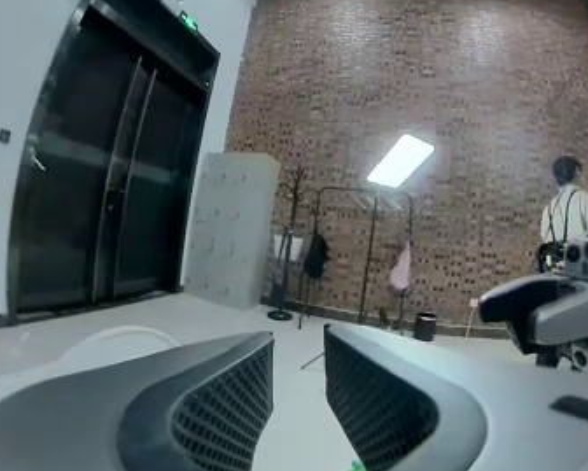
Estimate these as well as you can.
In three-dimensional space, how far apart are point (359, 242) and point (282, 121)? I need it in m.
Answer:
Approx. 1.89 m
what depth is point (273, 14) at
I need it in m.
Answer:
Approx. 3.42 m
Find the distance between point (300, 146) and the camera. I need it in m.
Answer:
Approx. 3.26 m
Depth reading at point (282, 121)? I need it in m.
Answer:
Approx. 3.34 m
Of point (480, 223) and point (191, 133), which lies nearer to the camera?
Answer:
Point (480, 223)
